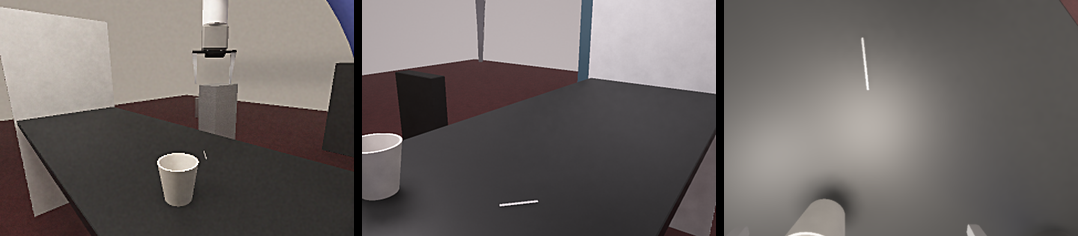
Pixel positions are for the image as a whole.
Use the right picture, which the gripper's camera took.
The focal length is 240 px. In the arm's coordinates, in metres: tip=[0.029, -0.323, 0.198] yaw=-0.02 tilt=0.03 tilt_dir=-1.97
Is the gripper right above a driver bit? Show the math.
Driver bit: pixel (864, 63)
Going straight down, the gripper lands at: (877, 104)
Error right in the picture ≈ -0.015 m
Error up in the picture ≈ 0.051 m
Picture right, in the arm's axes = (cos(yaw), sin(yaw)) = (cos(-0.02), sin(-0.02)) = (1.000, -0.020)
Picture up, in the arm's axes = (-sin(yaw), cos(yaw)) = (0.020, 1.000)
Move = error right * picture right + error up * picture up = -0.015 * (1.000, -0.020) + 0.051 * (0.020, 1.000) = (-0.014, 0.051) m
New position = tip + move = (0.029, -0.323) + (-0.014, 0.051) = (0.015, -0.272) m
Length of the move = sqrt((-0.014)^2 + 0.051^2) = 0.053 m
Lined up (within 0.02 m)? 0.053 >= 0.02, so no
